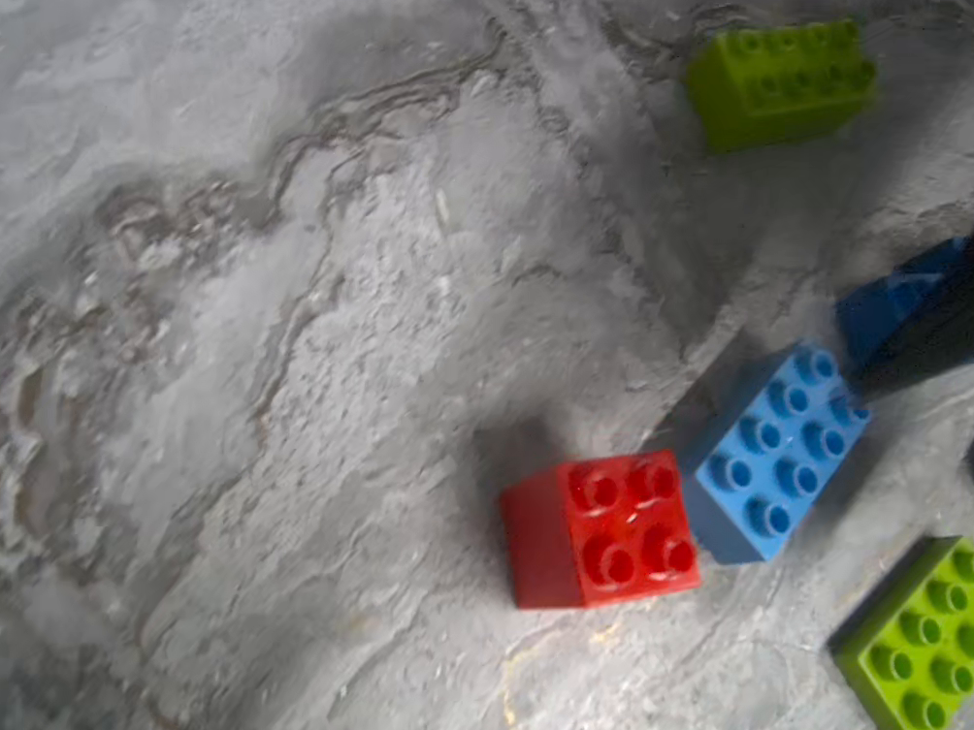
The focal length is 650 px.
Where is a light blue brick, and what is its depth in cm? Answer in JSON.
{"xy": [761, 465], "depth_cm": 18.9}
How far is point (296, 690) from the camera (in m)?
0.162
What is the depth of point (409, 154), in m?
0.206
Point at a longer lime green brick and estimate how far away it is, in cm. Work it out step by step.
Pixel: (773, 85)
Endpoints: (690, 97), (875, 68)
Size in the image = sqrt((875 - 690)**2 + (97 - 68)**2) = 187 px
Real size ~ 6.8 cm
Depth = focal length * real size / size in the image = 650 * 6.8 / 187 = 23.6 cm
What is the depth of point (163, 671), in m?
0.156
